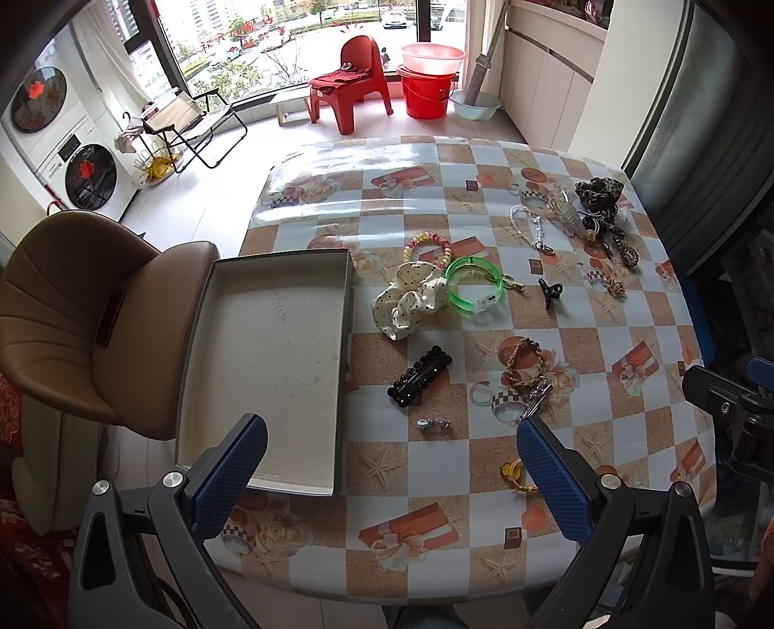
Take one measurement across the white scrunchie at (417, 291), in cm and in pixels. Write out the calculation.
Actual span: about 9.9 cm
Opposite edges: (375, 324), (440, 270)
Span in the image = sqrt((440 - 375)^2 + (324 - 270)^2) = 85 px
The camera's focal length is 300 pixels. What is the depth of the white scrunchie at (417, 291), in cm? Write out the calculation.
Depth = focal length * actual span / span in the image = 300 * 9.9 / 85 = 34.9 cm
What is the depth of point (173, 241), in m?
1.24
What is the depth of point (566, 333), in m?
0.34
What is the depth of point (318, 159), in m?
0.49
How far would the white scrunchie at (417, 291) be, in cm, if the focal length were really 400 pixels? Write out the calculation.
Depth = focal length * actual span / span in the image = 400 * 9.9 / 85 = 46.6 cm
